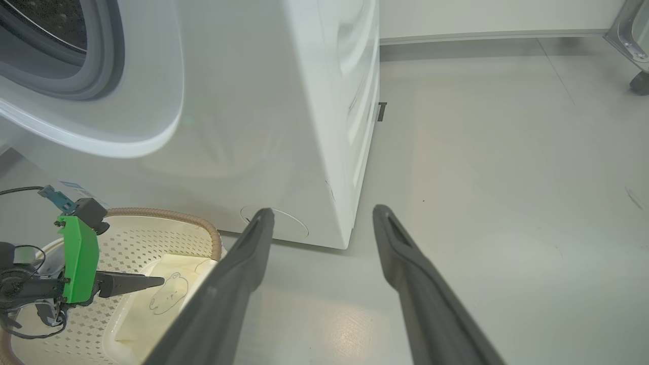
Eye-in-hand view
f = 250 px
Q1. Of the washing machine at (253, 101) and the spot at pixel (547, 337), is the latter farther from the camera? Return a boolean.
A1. True

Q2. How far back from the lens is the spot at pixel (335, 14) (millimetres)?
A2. 208

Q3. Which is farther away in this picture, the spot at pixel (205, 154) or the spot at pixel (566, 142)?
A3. spot at pixel (566, 142)

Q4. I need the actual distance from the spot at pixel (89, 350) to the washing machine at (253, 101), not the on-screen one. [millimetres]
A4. 488

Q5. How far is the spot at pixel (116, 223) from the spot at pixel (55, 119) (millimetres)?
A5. 174

